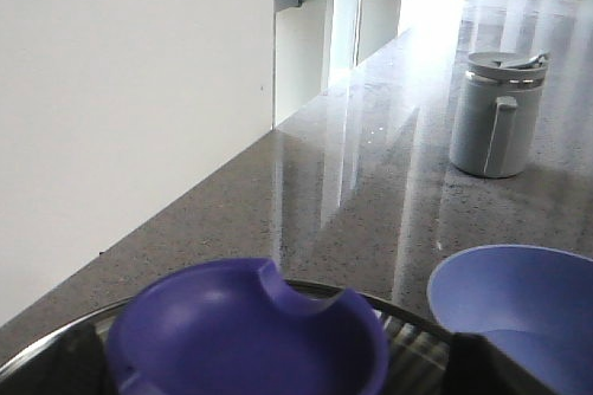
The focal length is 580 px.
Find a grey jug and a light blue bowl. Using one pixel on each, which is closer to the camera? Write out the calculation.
Grey jug: at (498, 103), depth ≈ 60.6 cm
Light blue bowl: at (575, 319), depth ≈ 39.6 cm
Depths: 39.6 < 60.6
Closer to the camera: light blue bowl
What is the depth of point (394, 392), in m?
0.172
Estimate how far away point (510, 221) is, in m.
0.568
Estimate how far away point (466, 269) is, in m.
0.394
